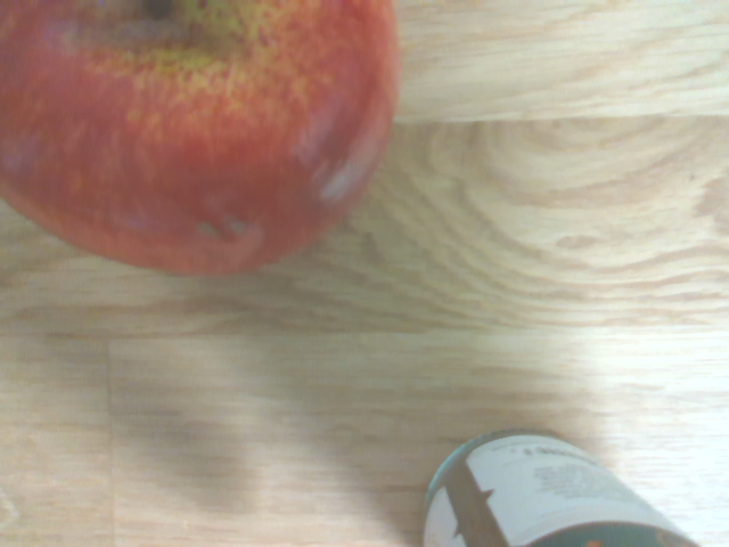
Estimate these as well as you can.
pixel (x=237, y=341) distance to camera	0.161 meters
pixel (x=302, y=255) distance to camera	0.161 meters
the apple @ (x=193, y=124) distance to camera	0.100 meters
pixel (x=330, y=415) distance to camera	0.162 meters
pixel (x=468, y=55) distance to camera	0.162 meters
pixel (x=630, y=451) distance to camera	0.164 meters
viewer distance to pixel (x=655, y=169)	0.163 meters
